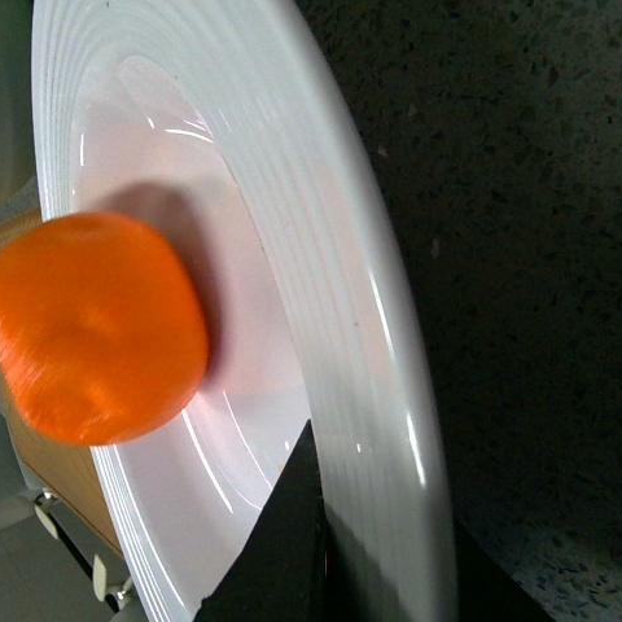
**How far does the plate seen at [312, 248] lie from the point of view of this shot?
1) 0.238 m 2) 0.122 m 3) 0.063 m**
3

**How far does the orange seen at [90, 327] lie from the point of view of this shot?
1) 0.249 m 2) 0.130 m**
2

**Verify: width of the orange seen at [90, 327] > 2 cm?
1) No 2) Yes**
2

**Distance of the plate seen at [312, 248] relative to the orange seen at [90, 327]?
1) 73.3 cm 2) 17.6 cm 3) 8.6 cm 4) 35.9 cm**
3

